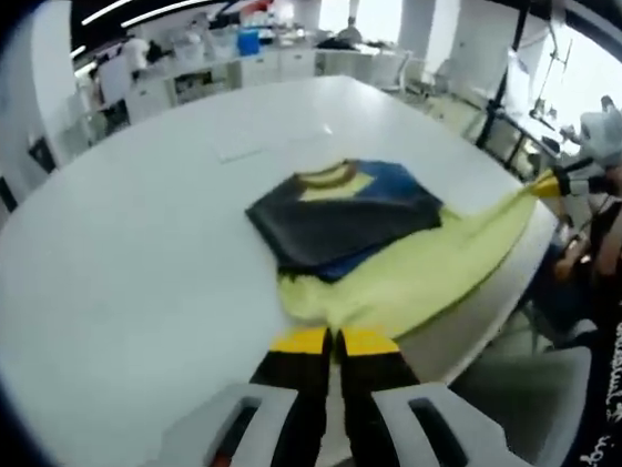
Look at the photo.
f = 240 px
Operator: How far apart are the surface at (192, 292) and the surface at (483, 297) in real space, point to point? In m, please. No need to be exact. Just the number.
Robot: 0.43
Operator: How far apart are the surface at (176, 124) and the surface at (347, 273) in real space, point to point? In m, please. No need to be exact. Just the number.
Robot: 0.76
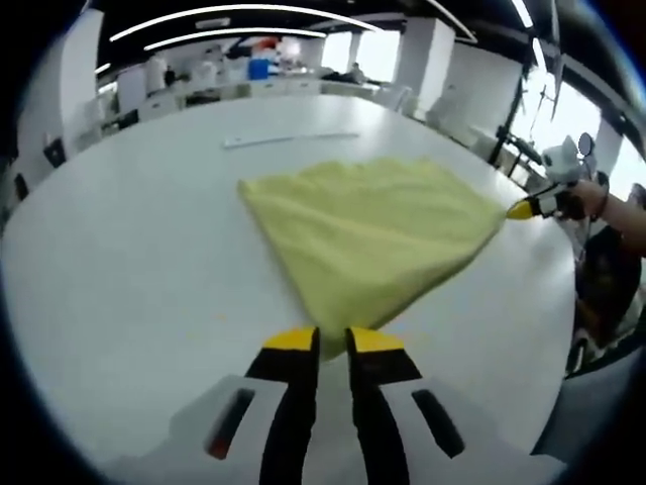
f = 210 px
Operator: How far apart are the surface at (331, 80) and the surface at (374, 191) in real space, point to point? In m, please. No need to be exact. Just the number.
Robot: 2.63
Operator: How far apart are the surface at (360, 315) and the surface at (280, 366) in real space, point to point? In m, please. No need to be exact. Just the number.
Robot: 0.08
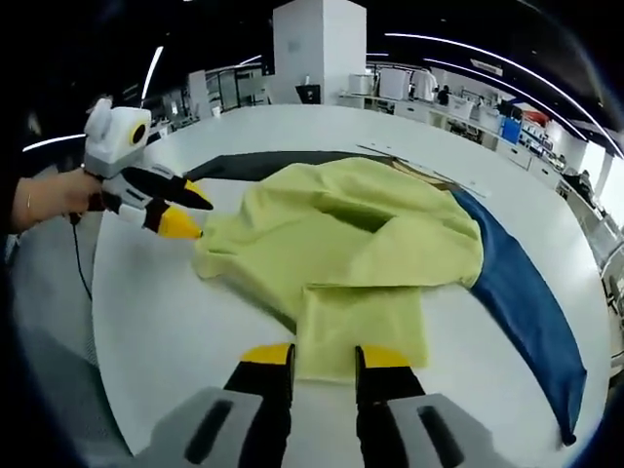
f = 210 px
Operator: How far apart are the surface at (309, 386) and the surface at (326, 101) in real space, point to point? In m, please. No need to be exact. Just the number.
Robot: 2.83
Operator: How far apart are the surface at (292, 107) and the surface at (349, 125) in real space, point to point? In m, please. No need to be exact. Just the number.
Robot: 0.64
